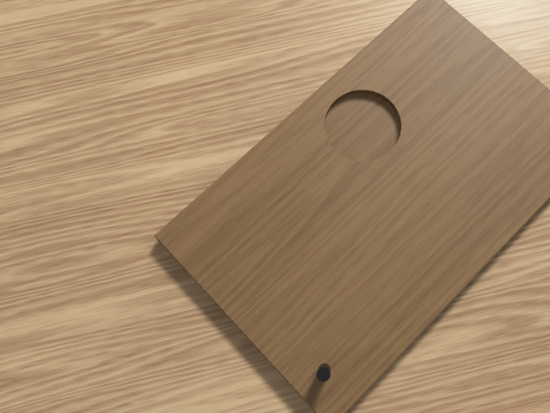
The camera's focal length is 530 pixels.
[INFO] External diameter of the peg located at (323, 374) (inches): 0.2 inches
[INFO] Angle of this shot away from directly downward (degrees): 15 degrees
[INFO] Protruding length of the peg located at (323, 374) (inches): 1.5 inches
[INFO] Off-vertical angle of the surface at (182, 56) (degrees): 90 degrees
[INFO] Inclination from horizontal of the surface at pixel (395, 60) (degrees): 0 degrees
